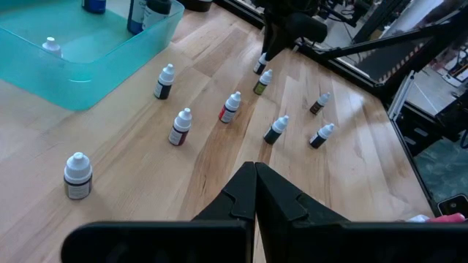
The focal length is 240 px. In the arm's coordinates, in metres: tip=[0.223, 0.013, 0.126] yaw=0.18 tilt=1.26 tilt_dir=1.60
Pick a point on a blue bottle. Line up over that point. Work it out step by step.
Blue bottle: pixel (134, 22)
Spot straight below the gripper: below the image
Offset right in the image ≈ -0.148 m
Offset up in the image ≈ 0.323 m
Image right, in the arm's axes = (cos(yaw), sin(yaw)) = (cos(0.18), sin(0.18)) = (0.984, 0.179)
Image up, in the arm's axes = (-sin(yaw), cos(yaw)) = (-0.179, 0.984)
Move = offset right × image right + offset up × image up = -0.148 × (0.984, 0.179) + 0.323 × (-0.179, 0.984) = (-0.203, 0.291) m
Target = tip + move = (0.223, 0.013) + (-0.203, 0.291) = (0.020, 0.304) m
Length of the move = √((-0.203)² + 0.291²) = 0.355 m
Lined up to begin with (within 0.02 m)? 0.355 ≥ 0.02, so no
